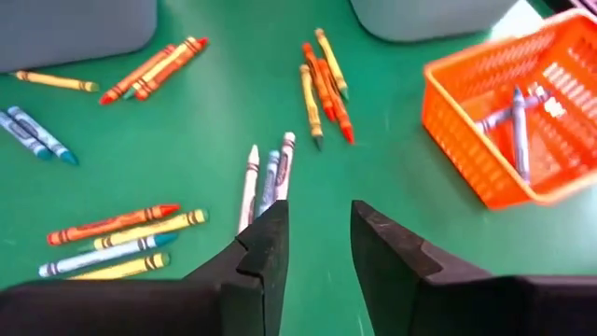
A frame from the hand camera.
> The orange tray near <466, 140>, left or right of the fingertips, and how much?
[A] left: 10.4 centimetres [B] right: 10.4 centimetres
B
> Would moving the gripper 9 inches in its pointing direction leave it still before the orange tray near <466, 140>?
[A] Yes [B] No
B
